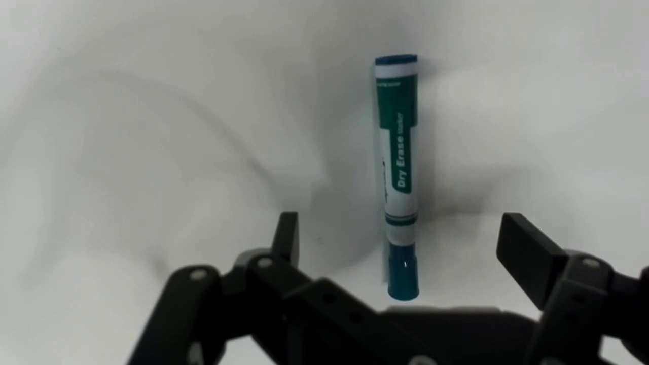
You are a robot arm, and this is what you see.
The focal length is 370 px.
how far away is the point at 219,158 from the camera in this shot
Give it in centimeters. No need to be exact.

20 centimeters or so.

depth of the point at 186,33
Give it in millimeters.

The depth is 178 millimeters.

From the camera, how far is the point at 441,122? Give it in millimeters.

188 millimeters.

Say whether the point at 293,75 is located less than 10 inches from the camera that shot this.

yes

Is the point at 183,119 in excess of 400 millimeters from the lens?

no

